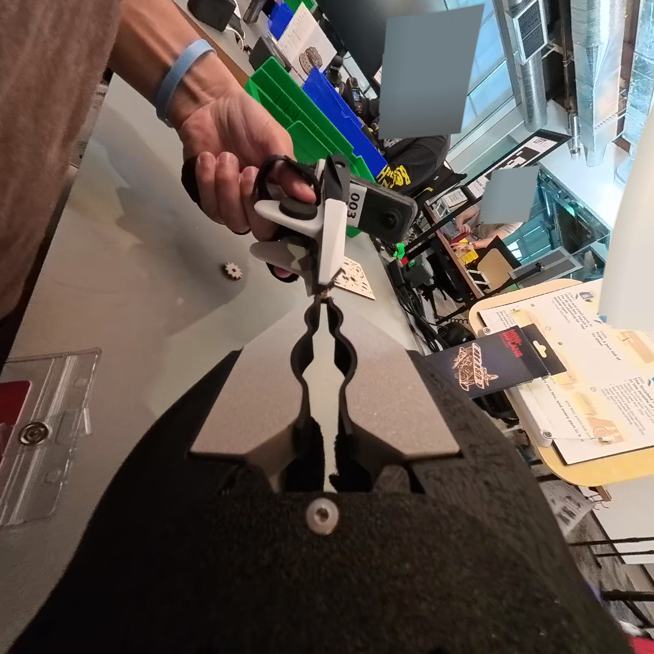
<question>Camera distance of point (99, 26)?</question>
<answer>0.102 m</answer>
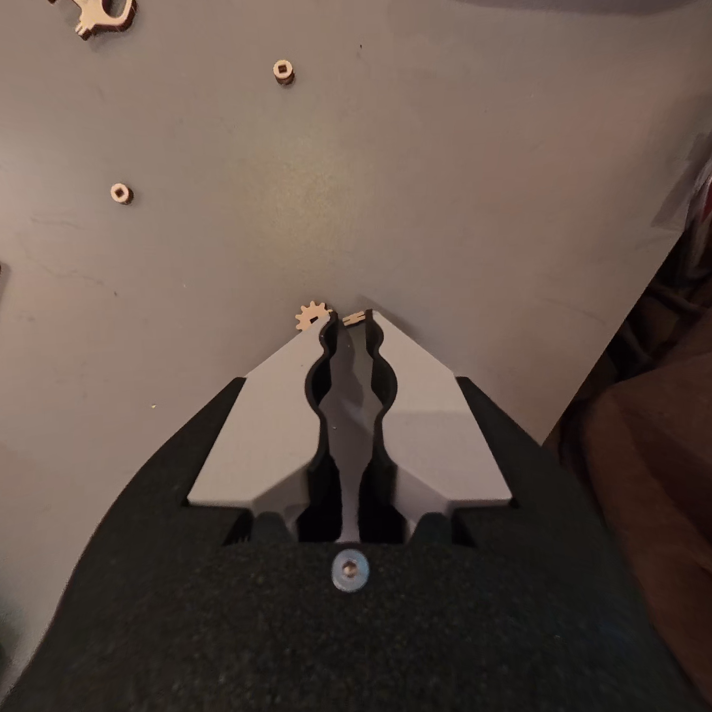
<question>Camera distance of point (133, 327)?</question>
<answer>0.163 m</answer>
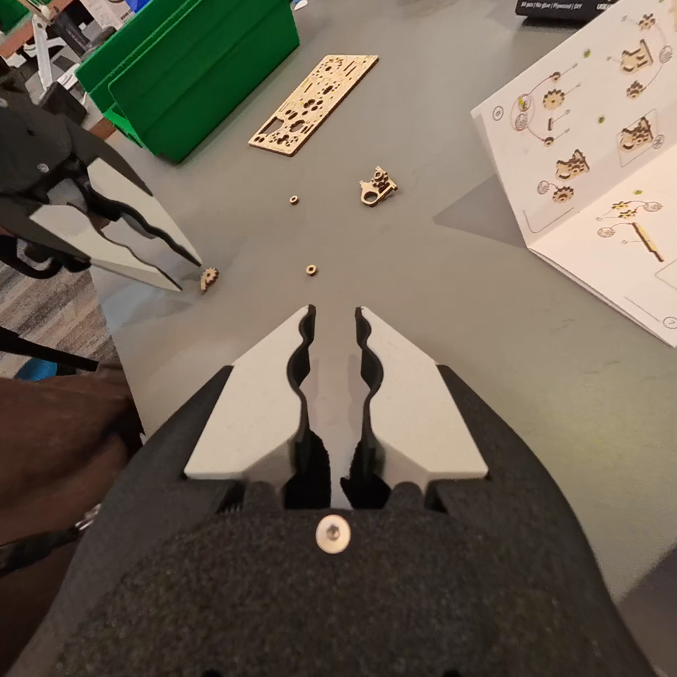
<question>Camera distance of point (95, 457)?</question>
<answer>0.232 m</answer>
